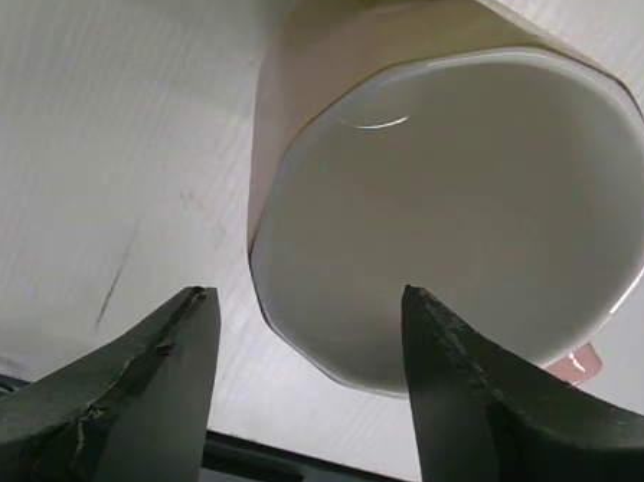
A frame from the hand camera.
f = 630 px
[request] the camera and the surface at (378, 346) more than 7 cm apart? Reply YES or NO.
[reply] YES
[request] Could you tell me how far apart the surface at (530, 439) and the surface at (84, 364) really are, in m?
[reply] 0.066 m
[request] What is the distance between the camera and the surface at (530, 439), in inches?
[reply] 2.5 in
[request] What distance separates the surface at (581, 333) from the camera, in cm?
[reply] 14.2 cm
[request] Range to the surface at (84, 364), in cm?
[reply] 9.5 cm
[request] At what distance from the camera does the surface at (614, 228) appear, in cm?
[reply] 12.9 cm
